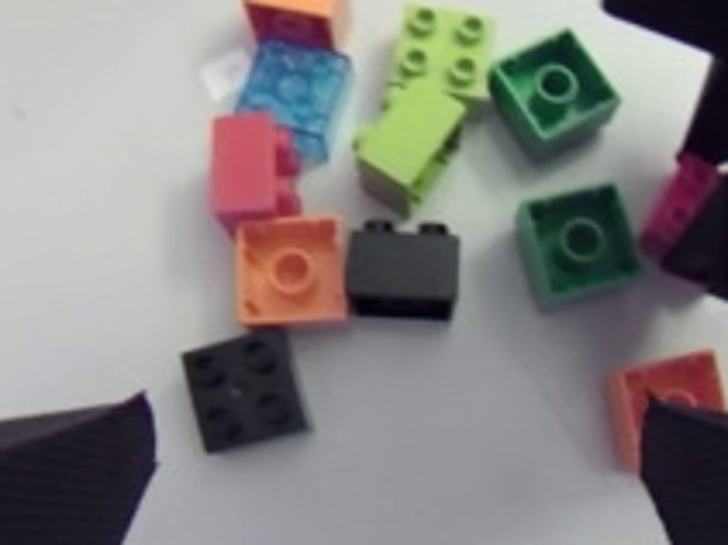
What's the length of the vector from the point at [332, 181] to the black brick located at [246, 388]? Around 3.0 inches, point to point.
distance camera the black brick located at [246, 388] That's 8.9 inches.
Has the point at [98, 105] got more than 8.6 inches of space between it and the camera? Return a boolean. true
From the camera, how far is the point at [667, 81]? The camera is 10.3 inches from the point at [667, 81].
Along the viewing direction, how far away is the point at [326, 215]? The camera is 9.2 inches from the point at [326, 215].
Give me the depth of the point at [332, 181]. That's 10.2 inches.
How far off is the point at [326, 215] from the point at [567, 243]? My estimate is 2.9 inches.
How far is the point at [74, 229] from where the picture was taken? 10.3 inches, roughly.
